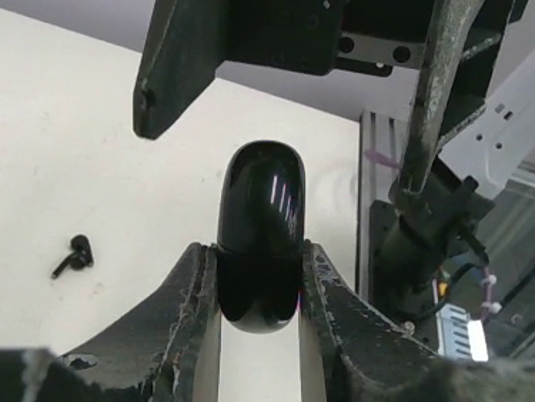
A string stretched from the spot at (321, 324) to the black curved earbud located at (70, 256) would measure 17.4 inches.
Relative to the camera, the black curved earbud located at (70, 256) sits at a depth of 19.4 inches.
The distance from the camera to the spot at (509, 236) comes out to 28.4 inches.
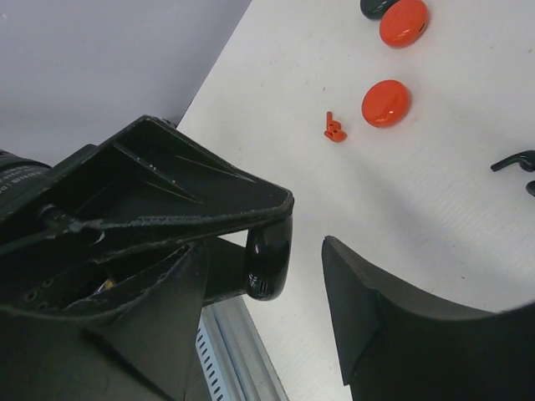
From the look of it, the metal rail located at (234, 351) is 17.1 inches from the camera.
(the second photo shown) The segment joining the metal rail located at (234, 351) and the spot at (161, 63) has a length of 22.6 inches.
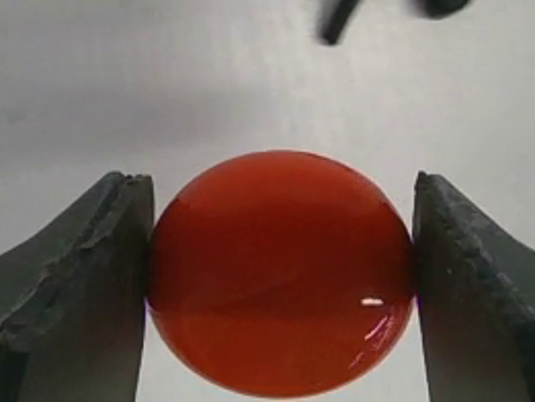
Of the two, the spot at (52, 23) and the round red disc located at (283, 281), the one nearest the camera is the round red disc located at (283, 281).
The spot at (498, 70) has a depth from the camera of 9.3 inches.
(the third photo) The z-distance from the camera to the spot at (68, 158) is 8.6 inches.
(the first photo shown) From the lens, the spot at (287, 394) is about 18.4 inches away.
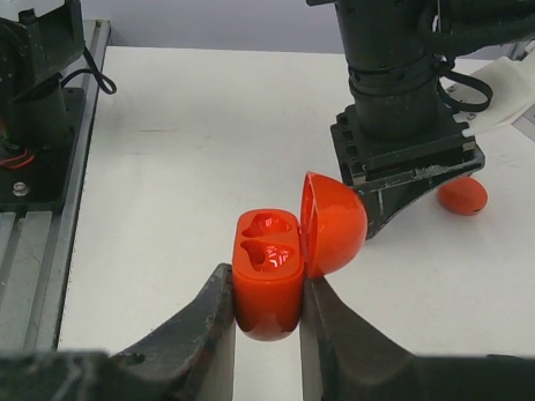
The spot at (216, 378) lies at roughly 3.4 inches from the camera.
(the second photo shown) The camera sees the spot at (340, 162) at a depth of 14.7 inches.
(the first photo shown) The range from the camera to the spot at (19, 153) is 22.7 inches.
